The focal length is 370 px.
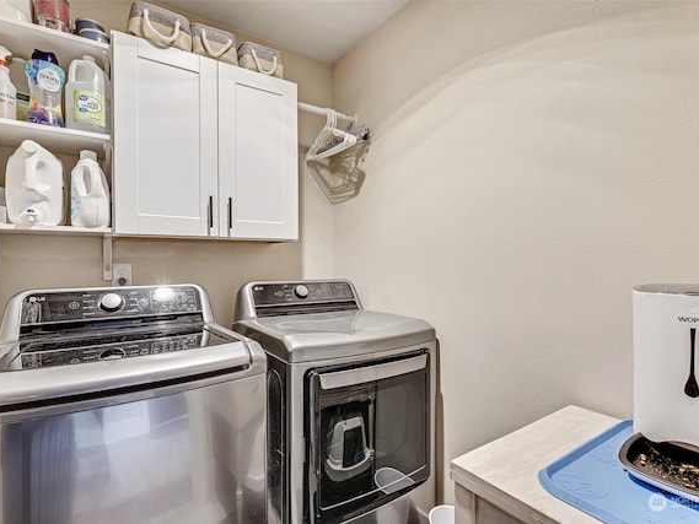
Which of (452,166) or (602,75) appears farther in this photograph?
(452,166)

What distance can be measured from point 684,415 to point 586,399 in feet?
1.44

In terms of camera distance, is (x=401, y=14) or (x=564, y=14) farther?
(x=401, y=14)

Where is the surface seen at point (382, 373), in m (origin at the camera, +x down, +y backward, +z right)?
(0.45, -1.48, 0.13)

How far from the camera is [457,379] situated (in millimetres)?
1654

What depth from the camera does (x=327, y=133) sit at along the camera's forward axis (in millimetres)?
2089

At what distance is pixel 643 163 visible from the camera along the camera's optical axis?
109 cm

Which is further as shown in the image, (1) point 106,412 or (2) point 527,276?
(2) point 527,276

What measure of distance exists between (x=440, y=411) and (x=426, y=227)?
34.9 inches

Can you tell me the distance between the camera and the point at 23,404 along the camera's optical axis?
0.87m

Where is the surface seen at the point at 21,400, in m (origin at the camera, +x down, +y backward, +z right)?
(0.33, -0.86, -0.78)

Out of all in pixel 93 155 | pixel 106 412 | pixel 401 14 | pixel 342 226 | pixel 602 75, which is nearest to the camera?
pixel 106 412

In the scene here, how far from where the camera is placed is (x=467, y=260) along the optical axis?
5.31 feet

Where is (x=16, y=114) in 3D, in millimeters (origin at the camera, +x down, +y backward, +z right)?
(-576, -1424, -1301)

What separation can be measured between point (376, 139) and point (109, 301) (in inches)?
61.7

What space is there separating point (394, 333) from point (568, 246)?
715 millimetres

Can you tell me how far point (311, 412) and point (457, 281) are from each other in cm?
85

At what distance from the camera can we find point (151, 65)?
1568mm

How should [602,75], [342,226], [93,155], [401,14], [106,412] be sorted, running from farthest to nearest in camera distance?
[342,226], [401,14], [93,155], [602,75], [106,412]

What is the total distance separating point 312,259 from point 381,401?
1.15 meters

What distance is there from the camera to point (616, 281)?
3.76 ft

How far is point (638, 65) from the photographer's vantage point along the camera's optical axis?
1097 millimetres

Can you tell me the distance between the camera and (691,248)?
1.00 m
